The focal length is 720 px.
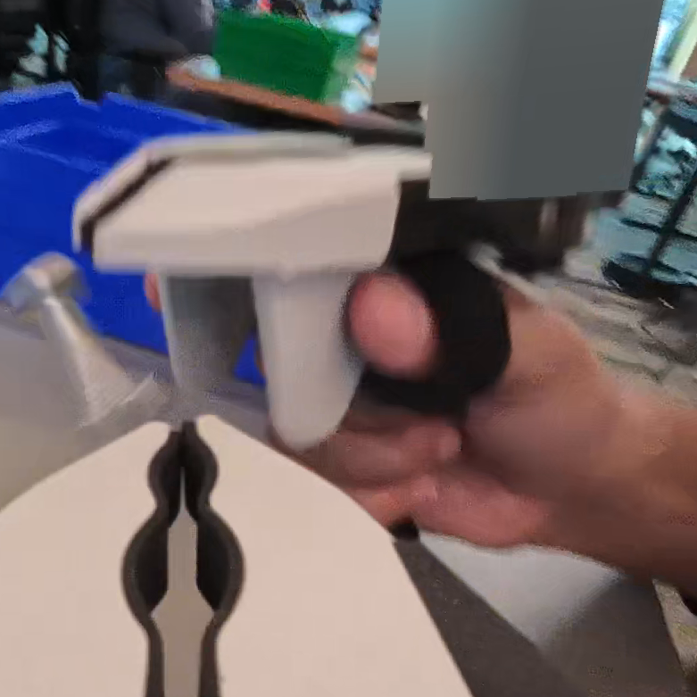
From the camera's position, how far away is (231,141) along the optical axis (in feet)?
0.551

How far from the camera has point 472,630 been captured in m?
0.083

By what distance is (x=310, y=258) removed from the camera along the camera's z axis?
5.34 inches

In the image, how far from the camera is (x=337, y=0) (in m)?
3.696

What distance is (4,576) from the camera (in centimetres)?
7.8

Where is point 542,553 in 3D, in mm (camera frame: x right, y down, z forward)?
(91, 105, 373)

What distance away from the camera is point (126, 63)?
2151 millimetres

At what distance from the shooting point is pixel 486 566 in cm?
35.1

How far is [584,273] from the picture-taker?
3.875 meters

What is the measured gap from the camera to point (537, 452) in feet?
0.772
